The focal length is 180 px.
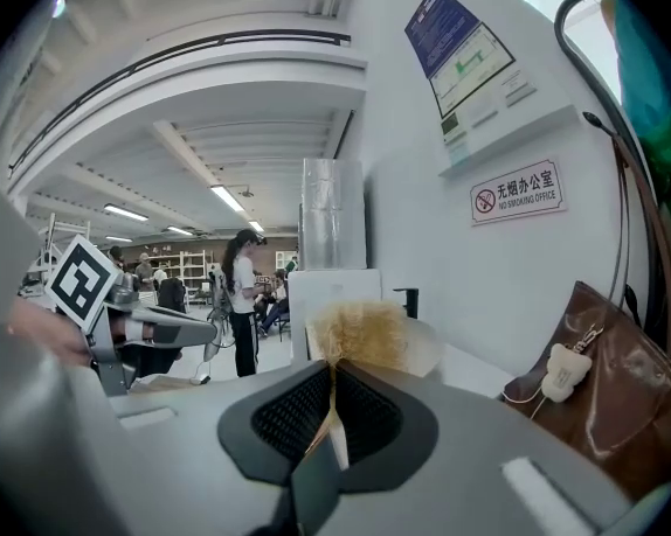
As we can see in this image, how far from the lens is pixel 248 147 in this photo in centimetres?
196.3

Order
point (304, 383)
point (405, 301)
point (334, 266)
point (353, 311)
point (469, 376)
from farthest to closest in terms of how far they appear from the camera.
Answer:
point (334, 266), point (405, 301), point (469, 376), point (353, 311), point (304, 383)

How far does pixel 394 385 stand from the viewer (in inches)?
2.83

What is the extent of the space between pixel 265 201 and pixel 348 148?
8.223 feet

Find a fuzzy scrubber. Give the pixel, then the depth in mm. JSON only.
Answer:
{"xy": [362, 334], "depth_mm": 114}

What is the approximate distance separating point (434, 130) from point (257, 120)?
1.982 metres

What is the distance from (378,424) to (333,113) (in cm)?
228.1

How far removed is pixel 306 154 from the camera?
89.59 inches

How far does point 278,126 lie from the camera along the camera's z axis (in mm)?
1676

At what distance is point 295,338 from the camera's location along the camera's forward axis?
0.862 metres

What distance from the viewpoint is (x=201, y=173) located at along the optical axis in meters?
2.135

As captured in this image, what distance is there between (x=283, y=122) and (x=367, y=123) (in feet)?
3.772

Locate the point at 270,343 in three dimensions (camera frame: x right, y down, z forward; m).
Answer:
(-1.133, 1.321, 2.802)

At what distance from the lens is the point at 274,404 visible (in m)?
0.058

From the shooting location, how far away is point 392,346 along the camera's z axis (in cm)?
11.4

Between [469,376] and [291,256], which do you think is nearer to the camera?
[469,376]

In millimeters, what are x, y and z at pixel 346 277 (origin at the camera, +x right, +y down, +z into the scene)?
(59, 50, 935)

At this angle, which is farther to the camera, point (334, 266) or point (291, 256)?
point (291, 256)
